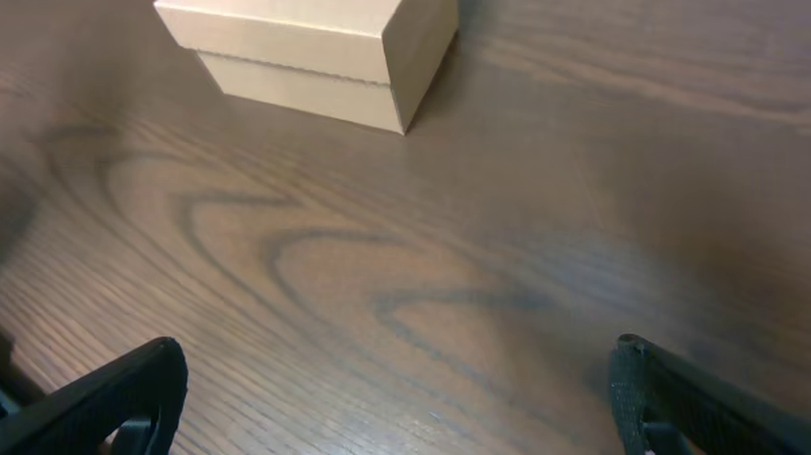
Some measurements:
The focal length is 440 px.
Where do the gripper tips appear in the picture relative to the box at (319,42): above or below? Below.
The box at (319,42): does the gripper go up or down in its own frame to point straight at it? Up.
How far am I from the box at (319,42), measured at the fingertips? 24.8 centimeters.
